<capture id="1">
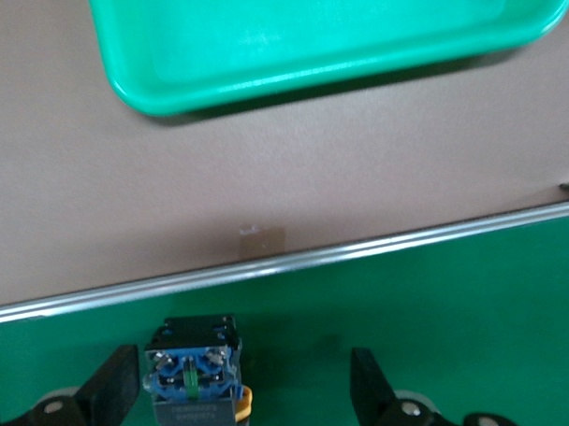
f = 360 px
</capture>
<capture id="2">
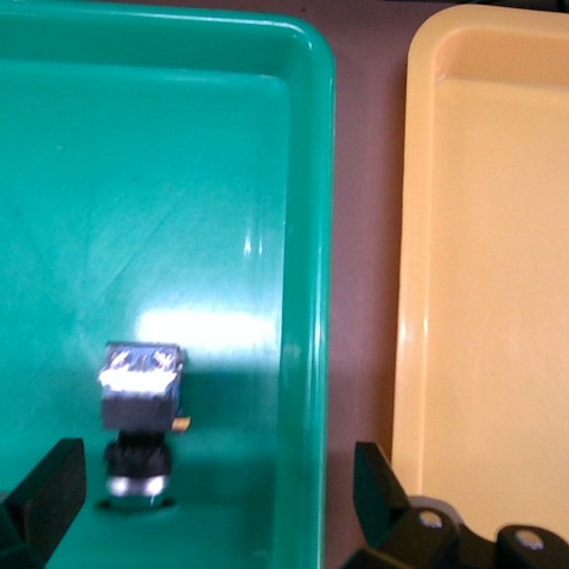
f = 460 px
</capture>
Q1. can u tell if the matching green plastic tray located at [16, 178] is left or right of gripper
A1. Left, judging by the image.

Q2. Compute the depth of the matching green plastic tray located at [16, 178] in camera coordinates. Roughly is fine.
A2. 247 millimeters, roughly.

